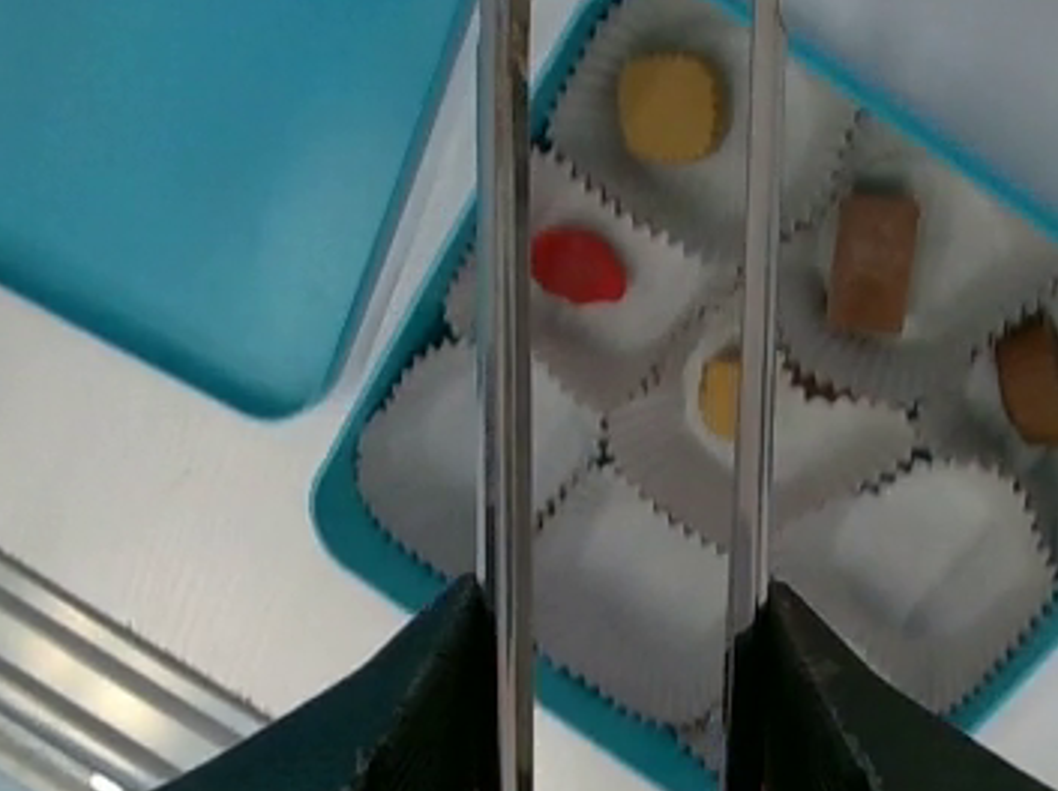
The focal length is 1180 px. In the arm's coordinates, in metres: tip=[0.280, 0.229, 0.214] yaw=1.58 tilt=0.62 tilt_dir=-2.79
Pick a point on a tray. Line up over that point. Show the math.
Tray: pixel (642, 744)
Going straight down, the gripper lands at: (785, 342)
Offset right in the picture ≈ -0.035 m
Offset up in the picture ≈ -0.121 m
Picture right, in the arm's axes = (cos(yaw), sin(yaw)) = (cos(1.58), sin(1.58)) = (-0.009, 1.000)
Picture up, in the arm's axes = (-sin(yaw), cos(yaw)) = (-1.000, -0.009)
Move = offset right × picture right + offset up × picture up = -0.035 × (-0.009, 1.000) + (-0.121) × (-1.000, -0.009) = (0.121, -0.034) m
New position = tip + move = (0.280, 0.229) + (0.121, -0.034) = (0.401, 0.195) m
Distance to move = √(0.121² + (-0.034)²) = 0.126 m
Lined up already (within 0.02 m)? 0.126 ≥ 0.02, so no
